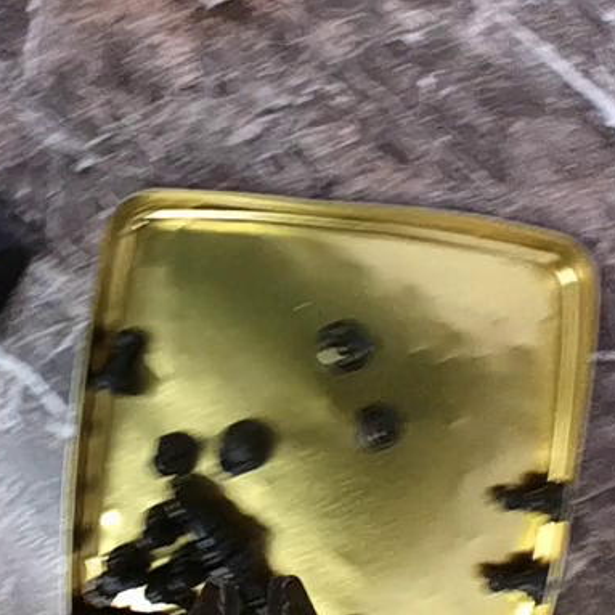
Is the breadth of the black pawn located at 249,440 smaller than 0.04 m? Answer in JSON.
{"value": true}

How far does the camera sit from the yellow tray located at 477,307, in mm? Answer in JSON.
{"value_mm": 183}

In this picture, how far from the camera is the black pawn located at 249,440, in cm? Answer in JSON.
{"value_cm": 18.7}

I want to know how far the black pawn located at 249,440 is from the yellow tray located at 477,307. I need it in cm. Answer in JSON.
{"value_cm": 9.3}

